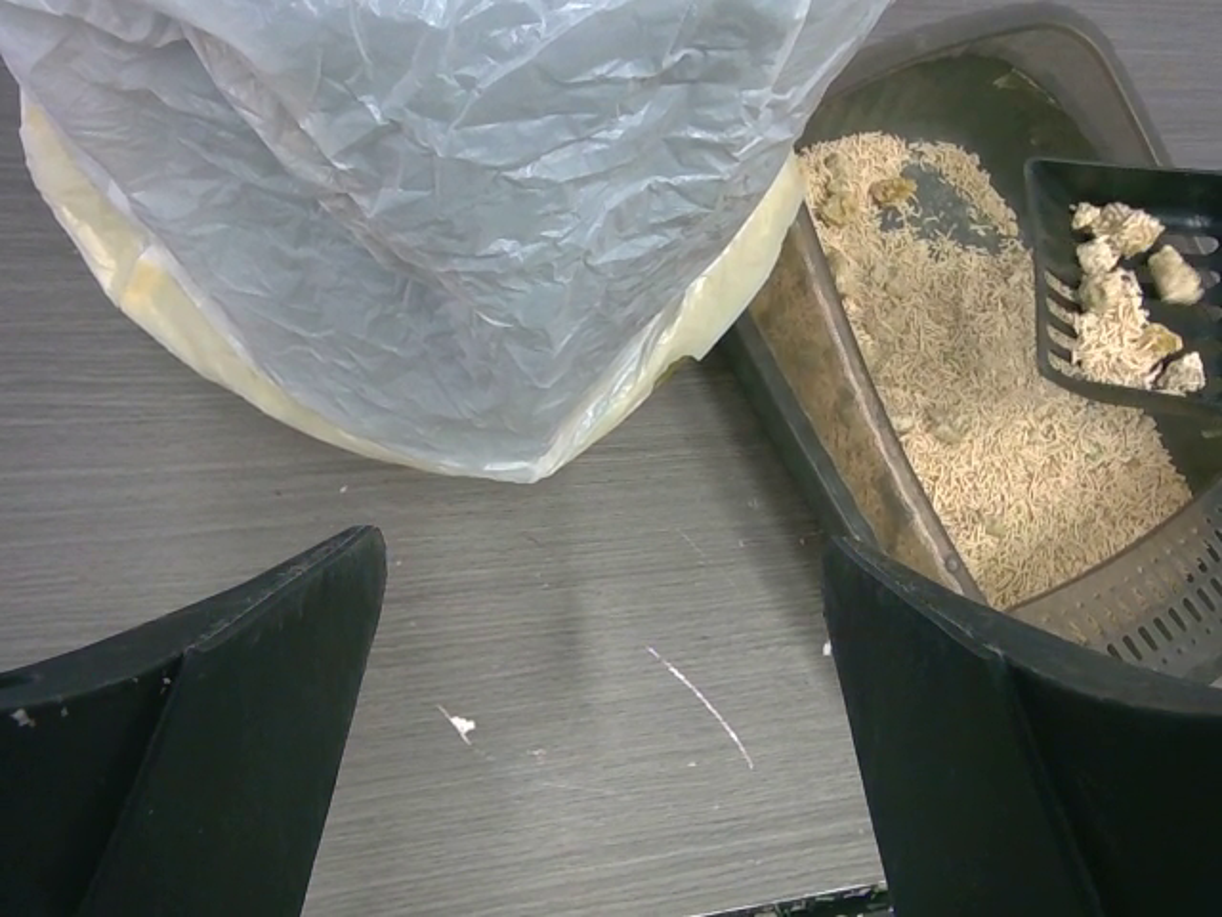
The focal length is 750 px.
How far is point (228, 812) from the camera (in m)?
0.089
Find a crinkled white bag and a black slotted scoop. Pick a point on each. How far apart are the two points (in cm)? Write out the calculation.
Crinkled white bag: pixel (434, 228), depth ≈ 15.0 cm
Black slotted scoop: pixel (1180, 199), depth ≈ 30.3 cm
Gap across the image ≈ 27.7 cm
Depth gap = 30.3 - 15.0 = 15.3 cm
Distance = √(gap across the image² + depth gap²) = √(27.7² + 15.3²) = 31.6 cm
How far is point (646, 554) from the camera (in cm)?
38.2
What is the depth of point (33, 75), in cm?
17.2
